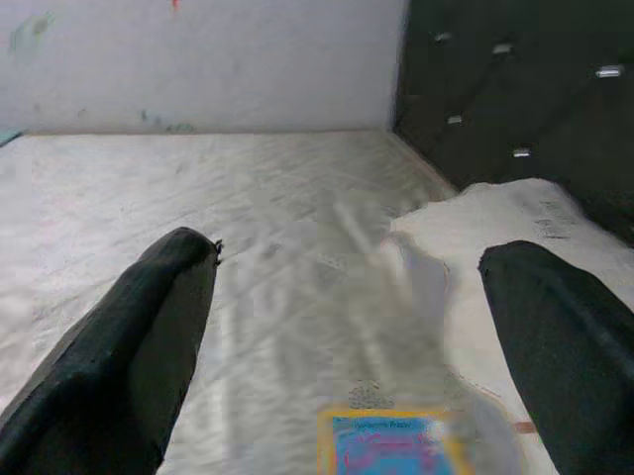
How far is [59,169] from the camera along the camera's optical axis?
1061mm

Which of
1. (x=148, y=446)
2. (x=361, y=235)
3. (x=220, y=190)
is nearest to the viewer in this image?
(x=148, y=446)

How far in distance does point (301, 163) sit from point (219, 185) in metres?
0.254

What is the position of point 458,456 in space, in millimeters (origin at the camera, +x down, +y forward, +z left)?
(254, 459, -160)

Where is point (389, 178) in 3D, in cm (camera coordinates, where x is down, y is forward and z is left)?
(-14.9, 109.6, -19.7)

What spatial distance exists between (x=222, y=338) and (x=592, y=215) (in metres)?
0.614

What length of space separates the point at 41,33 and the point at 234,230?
35.27 inches

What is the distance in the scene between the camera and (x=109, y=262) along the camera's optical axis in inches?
28.66

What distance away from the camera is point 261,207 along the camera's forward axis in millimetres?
927

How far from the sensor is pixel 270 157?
3.890ft

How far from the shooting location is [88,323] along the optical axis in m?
0.063

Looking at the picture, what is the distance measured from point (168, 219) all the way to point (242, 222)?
0.156 m

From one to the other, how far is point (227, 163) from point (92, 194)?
1.146 ft

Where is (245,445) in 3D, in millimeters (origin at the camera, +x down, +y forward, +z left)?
(239, 455, 81)

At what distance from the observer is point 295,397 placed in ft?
1.677

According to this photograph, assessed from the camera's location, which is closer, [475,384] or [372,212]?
[475,384]

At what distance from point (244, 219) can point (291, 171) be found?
28.1 cm

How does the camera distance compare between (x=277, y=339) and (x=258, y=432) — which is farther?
(x=277, y=339)

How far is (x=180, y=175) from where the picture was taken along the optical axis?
1.053 metres

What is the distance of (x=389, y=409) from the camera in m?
0.509

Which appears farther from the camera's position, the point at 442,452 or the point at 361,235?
the point at 361,235

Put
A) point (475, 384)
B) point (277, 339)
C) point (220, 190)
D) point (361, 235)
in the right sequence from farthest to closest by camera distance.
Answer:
1. point (220, 190)
2. point (361, 235)
3. point (277, 339)
4. point (475, 384)

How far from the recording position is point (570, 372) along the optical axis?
0.233 ft
